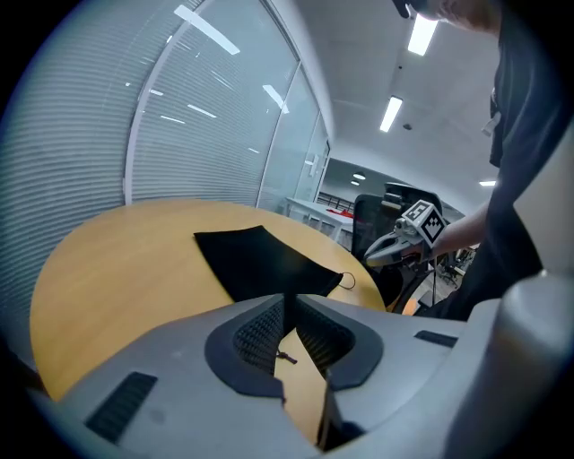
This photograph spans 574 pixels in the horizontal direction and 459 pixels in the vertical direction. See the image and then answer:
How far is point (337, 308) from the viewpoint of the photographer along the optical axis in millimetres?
77

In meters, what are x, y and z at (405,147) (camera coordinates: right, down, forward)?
(3.414, -2.388, 2.869)

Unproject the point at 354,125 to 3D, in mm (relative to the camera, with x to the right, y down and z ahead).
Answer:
(1913, -3010, 3165)

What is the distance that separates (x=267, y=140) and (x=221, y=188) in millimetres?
663

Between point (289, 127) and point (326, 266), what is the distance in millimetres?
1610

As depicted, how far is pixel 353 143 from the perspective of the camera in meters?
3.471

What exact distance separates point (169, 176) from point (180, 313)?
733 mm

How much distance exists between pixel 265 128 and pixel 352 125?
11.972 ft

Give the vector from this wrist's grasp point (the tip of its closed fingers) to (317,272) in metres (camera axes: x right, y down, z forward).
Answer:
(0.064, 0.061, 0.225)

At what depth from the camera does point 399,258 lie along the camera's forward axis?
0.252 metres

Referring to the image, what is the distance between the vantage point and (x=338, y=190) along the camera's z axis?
4.711 metres

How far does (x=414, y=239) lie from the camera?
0.768 feet

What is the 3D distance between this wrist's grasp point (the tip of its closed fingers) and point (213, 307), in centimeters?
15.7

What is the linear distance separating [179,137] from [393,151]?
189.18 inches

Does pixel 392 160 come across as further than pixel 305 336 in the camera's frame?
Yes

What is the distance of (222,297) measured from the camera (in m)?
0.200

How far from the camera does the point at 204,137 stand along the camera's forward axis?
2.036 ft

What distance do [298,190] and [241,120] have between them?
5.728ft

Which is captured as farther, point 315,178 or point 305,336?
point 315,178

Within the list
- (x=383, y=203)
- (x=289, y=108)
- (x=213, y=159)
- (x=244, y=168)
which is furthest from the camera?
(x=289, y=108)

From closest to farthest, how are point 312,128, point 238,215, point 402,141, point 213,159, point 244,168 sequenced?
point 238,215
point 213,159
point 244,168
point 312,128
point 402,141

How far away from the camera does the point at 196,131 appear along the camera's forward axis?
0.564m

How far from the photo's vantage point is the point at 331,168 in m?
4.516

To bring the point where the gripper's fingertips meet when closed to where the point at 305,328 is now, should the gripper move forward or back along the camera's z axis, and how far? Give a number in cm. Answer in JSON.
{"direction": "back", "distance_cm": 2.0}

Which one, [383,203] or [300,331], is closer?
[300,331]

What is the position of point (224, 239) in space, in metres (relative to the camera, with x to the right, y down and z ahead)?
(-0.184, 0.031, 0.365)

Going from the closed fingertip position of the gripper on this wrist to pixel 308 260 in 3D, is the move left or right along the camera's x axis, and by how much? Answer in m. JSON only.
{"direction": "right", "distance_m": 0.047}
